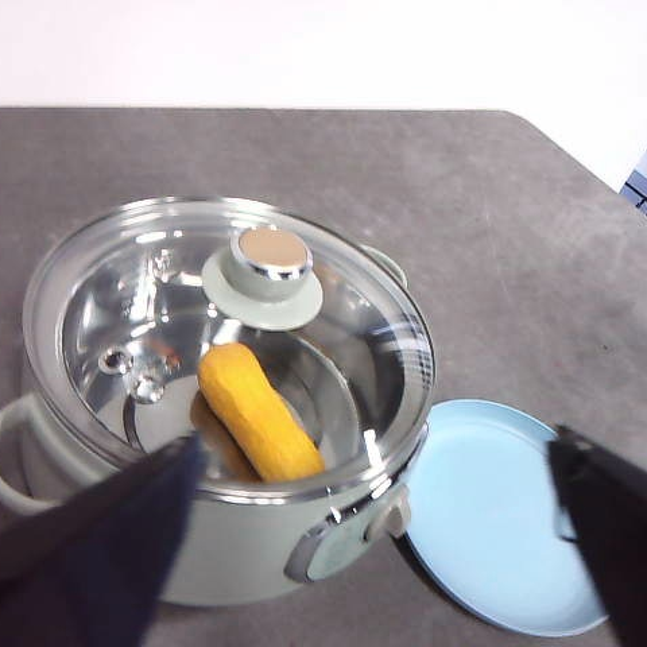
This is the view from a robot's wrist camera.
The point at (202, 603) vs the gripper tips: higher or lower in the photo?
lower
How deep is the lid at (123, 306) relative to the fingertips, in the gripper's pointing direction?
25.4 centimeters
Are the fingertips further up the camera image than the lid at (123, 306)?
no
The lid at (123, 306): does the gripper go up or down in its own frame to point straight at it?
down
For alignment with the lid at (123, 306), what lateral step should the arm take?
left: 16.2 centimeters
